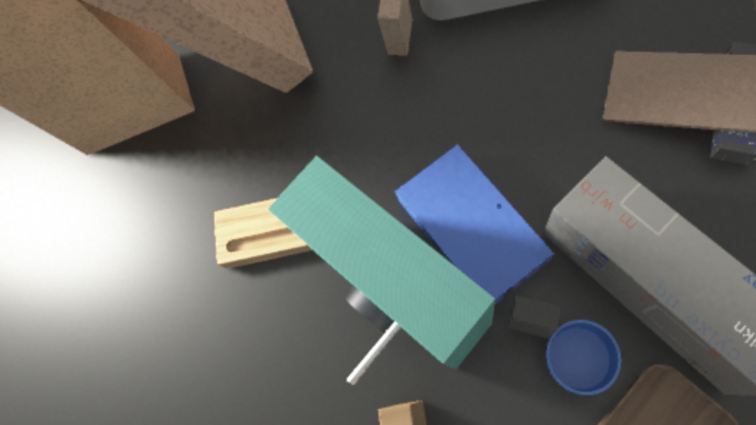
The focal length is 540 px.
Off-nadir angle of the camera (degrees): 21
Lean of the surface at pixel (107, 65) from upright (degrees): 0
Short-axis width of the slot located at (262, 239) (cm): 1.1
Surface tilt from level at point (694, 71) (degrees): 12
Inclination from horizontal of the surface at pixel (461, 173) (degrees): 0
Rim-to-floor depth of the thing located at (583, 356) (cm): 1.9
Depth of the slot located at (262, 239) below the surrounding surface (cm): 0.6
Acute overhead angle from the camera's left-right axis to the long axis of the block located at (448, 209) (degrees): 54
